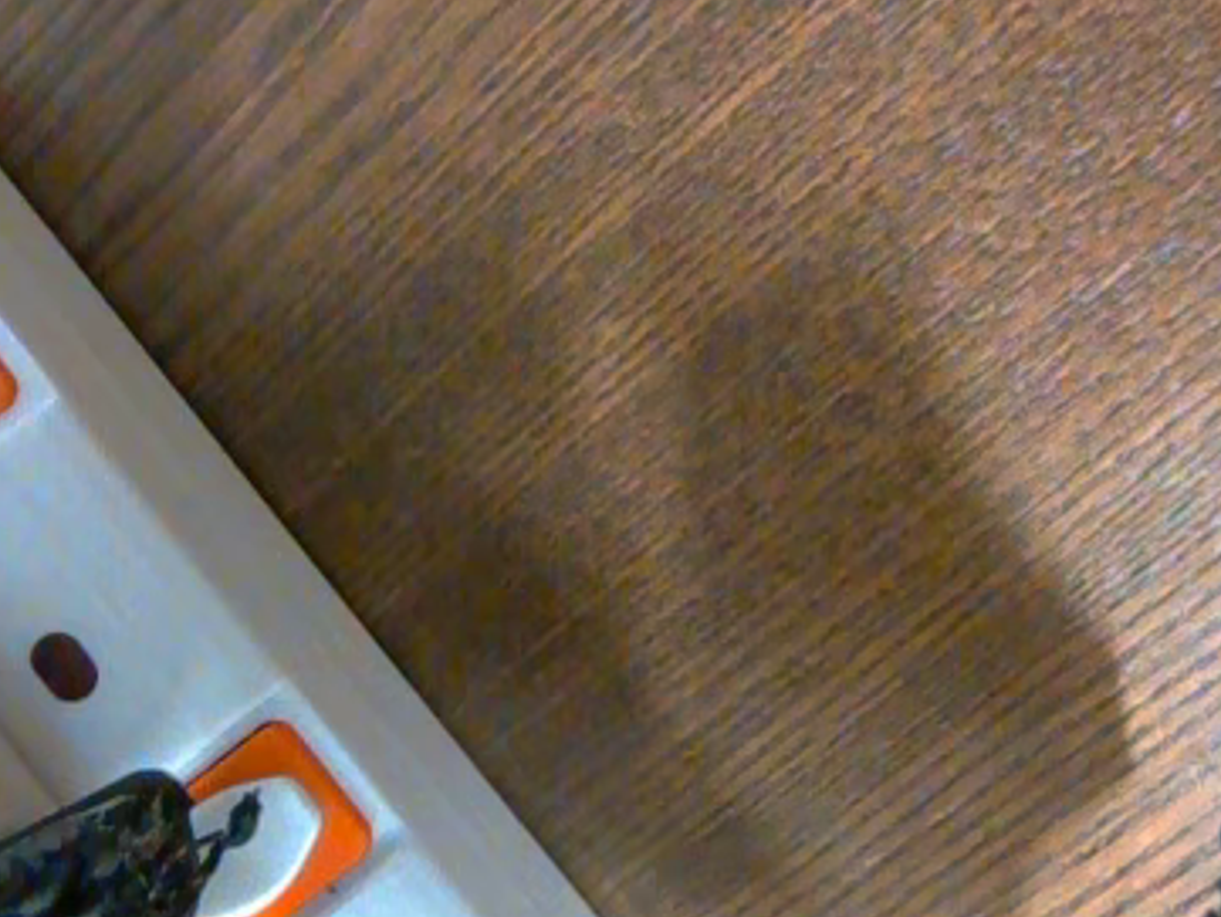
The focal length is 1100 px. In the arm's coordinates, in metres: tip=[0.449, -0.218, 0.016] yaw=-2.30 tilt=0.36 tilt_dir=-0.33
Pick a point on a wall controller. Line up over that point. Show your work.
Wall controller: at (11, 593)
Going straight down, the gripper lands at: (759, 736)
Error right in the image ≈ -0.068 m
Error up in the image ≈ 0.019 m
Image right, in the arm's axes = (cos(yaw), sin(yaw)) = (cos(-2.30), sin(-2.30)) = (-0.666, -0.746)
Image up, in the arm's axes = (-sin(yaw), cos(yaw)) = (0.746, -0.666)
Move = error right × image right + error up × image up = -0.068 × (-0.666, -0.746) + 0.019 × (0.746, -0.666) = (0.059, 0.038) m
Target = tip + move = (0.449, -0.218) + (0.059, 0.038) = (0.508, -0.180) m
Length of the move = √(0.059² + 0.038²) = 0.070 m
Lined up to begin with (within 0.02 m)? 0.070 ≥ 0.02, so no
